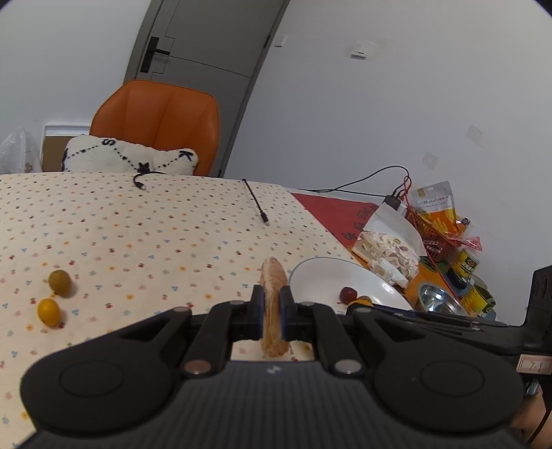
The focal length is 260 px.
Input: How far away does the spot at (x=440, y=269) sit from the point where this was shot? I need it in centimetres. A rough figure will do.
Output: 64 cm.
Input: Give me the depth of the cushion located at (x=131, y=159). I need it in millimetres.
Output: 705 mm.
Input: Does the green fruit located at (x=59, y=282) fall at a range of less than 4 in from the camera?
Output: No.
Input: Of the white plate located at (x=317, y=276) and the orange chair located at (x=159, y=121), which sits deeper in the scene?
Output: The orange chair.
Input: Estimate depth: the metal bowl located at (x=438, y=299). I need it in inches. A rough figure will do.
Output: 16 in.
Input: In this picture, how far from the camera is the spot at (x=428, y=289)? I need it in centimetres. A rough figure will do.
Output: 40 cm.
